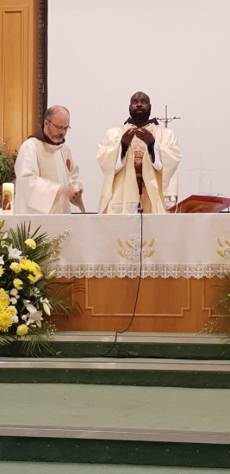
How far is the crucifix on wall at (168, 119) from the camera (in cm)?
814.8
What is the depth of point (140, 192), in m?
6.086
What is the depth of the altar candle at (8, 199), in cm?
526.6
